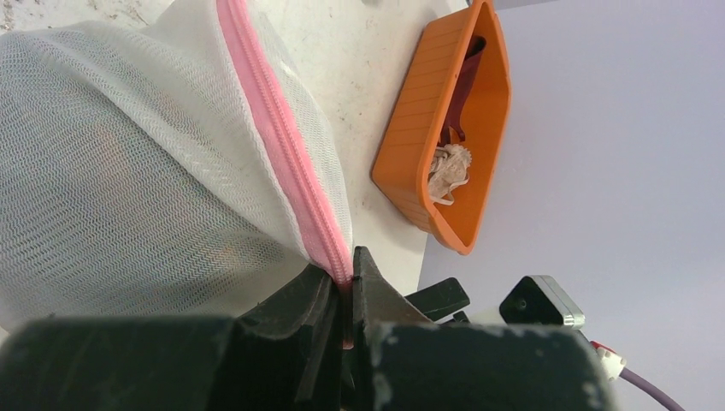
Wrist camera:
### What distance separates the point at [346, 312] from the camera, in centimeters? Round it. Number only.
12

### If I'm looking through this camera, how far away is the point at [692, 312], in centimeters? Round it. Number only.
57

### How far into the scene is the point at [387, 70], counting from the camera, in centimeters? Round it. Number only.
57

